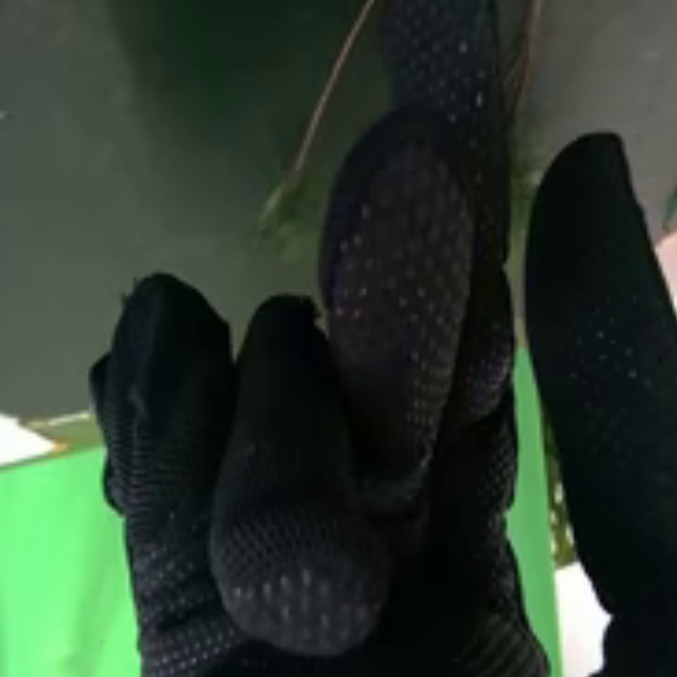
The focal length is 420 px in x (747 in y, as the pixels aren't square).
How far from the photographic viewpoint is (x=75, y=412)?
27.0 centimetres

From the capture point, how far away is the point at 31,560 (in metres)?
1.044

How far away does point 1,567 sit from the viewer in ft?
3.376

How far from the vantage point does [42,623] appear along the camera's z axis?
3.380 feet

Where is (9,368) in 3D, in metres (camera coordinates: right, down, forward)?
(-0.154, 0.008, 0.195)

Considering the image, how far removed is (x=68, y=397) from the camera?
0.245 m

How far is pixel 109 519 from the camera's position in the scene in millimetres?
1100

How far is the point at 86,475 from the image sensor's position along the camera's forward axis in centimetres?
110.2

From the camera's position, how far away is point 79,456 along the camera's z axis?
1.105m

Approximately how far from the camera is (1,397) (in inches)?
8.62
